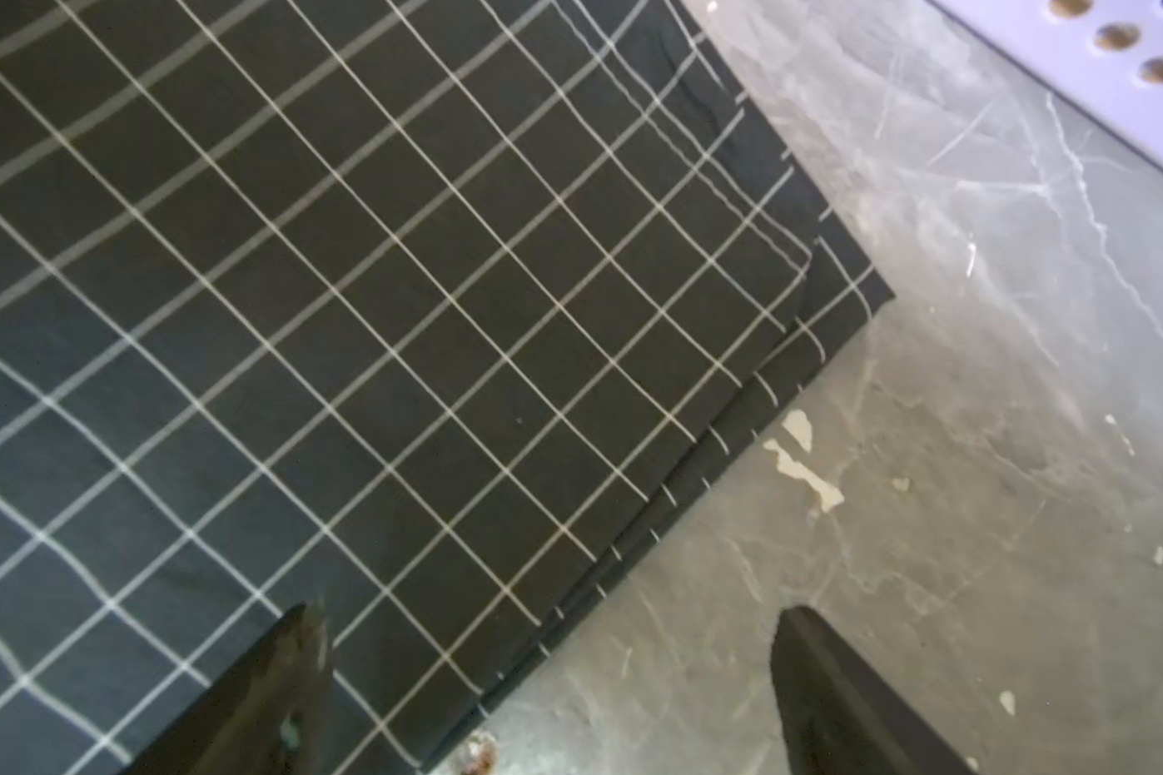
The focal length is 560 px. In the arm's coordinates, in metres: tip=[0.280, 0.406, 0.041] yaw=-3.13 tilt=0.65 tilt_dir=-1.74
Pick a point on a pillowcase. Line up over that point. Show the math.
Pillowcase: at (245, 202)
Going straight down, the gripper lands at: (523, 586)
Offset right in the image: about -0.063 m
Offset up in the image: about 0.077 m
Image right, in the arm's axes = (cos(yaw), sin(yaw)) = (cos(-3.13), sin(-3.13)) = (-1.000, -0.012)
Image up, in the arm's axes = (-sin(yaw), cos(yaw)) = (0.012, -1.000)
Move = offset right * image right + offset up * image up = -0.063 * (-1.000, -0.012) + 0.077 * (0.012, -1.000) = (0.064, -0.076) m
Target = tip + move = (0.280, 0.406) + (0.064, -0.076) = (0.344, 0.330) m
Length of the move = sqrt(0.064^2 + (-0.076)^2) = 0.099 m
Lined up before moving (within 0.02 m)? 0.099 >= 0.02, so no
